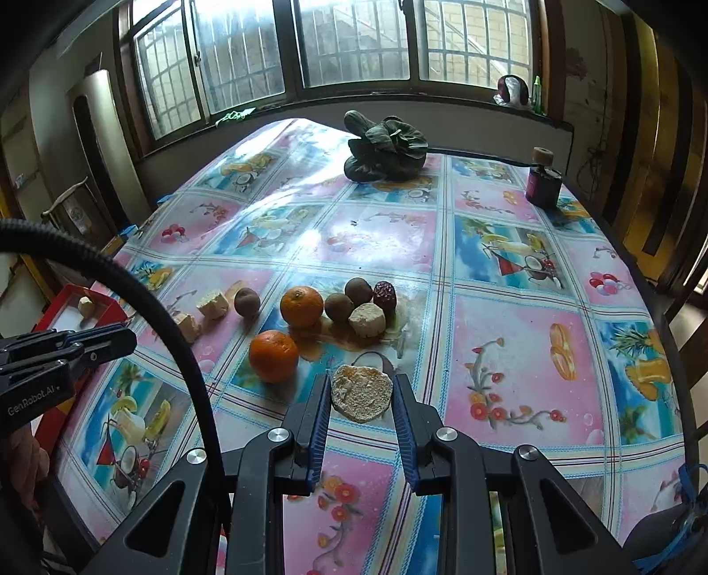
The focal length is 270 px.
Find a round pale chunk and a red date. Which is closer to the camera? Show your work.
Round pale chunk: pixel (360, 394), depth ~ 11.4 cm
Red date: pixel (384, 294), depth ~ 20.9 cm
Compare the depths: 11.4 < 20.9
Closer to the camera: round pale chunk
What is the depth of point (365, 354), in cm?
19.2
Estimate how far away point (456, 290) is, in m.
0.225
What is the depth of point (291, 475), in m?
0.063
